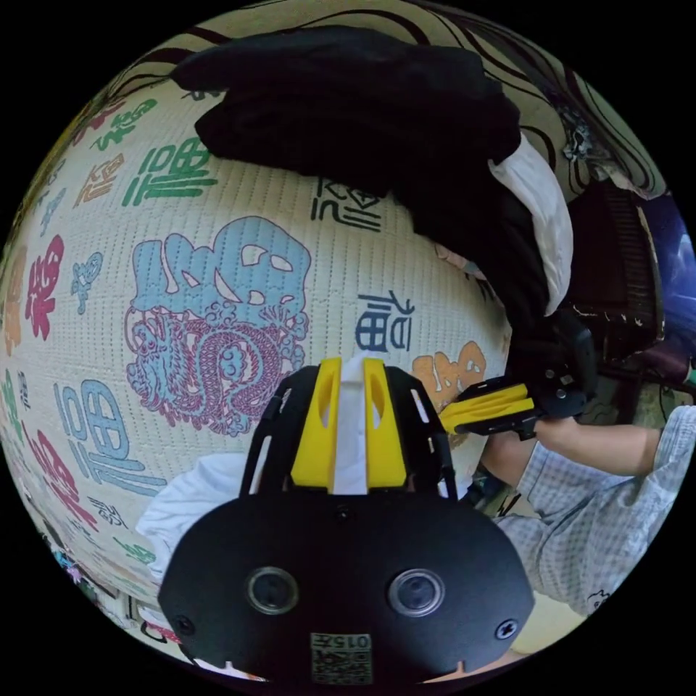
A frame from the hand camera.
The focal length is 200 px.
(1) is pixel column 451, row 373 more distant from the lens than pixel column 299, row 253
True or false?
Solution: true
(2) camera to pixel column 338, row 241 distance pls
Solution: 187 mm
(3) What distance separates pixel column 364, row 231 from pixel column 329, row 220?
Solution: 40 mm
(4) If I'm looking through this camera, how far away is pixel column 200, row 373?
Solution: 153 mm
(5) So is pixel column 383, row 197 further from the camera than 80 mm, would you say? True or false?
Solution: true
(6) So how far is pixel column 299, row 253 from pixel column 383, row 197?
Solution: 122 mm
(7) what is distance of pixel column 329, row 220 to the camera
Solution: 180 mm
